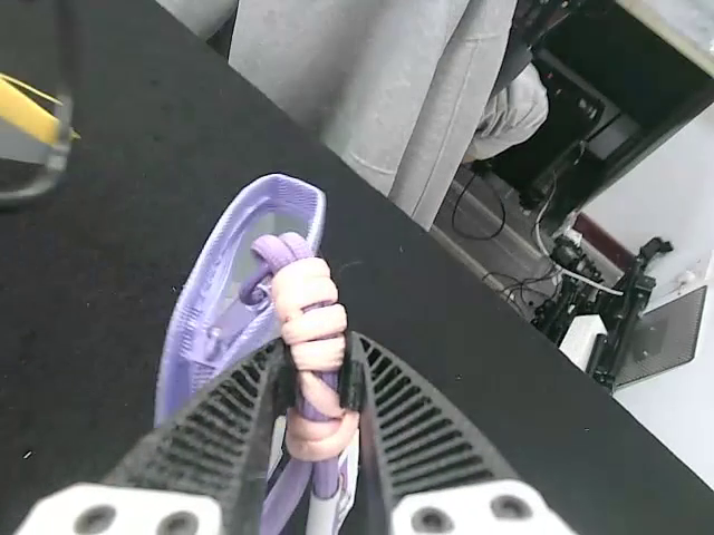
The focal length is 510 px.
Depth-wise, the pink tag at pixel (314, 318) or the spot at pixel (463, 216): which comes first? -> pink tag at pixel (314, 318)
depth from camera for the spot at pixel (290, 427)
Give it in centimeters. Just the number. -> 13.4
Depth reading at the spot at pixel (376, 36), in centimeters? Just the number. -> 55.9
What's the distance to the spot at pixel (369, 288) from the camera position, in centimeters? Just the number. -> 44.0
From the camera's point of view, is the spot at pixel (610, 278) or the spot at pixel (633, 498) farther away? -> spot at pixel (610, 278)
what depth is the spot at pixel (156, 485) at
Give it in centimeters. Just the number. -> 8.2
